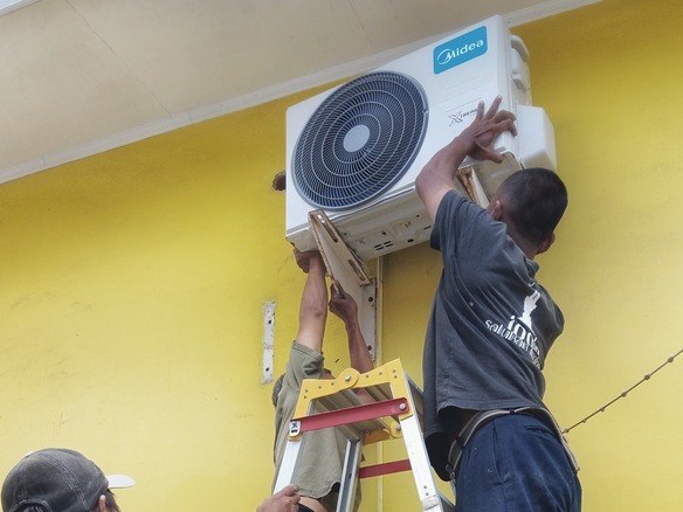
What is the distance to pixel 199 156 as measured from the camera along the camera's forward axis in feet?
10.6

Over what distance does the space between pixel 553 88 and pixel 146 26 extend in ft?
3.89

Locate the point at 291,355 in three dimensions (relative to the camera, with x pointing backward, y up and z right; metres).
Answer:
(-2.43, -0.24, -0.12)

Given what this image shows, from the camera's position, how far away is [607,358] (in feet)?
7.60

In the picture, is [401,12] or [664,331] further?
[401,12]

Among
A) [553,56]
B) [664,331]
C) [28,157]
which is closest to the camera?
[664,331]

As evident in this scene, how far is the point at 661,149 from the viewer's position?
253 cm

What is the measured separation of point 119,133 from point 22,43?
1.51ft

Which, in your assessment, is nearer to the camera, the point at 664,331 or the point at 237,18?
the point at 664,331

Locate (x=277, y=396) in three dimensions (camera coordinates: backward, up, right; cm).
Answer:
(-246, -34, -15)

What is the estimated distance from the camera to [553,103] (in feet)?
8.91

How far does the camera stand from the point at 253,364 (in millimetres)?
2755

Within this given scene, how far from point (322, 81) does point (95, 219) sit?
0.85 metres

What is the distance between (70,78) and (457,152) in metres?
1.49

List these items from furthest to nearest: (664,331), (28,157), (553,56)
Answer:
(28,157)
(553,56)
(664,331)

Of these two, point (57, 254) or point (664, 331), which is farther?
point (57, 254)

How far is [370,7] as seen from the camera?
2878mm

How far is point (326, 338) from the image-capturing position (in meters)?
2.70

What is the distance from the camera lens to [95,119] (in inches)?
131

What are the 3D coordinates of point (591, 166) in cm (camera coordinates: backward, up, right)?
(-259, 23, 63)

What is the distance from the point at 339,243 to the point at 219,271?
572mm

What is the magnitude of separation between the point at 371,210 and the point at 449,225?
1.61ft

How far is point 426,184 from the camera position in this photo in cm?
212
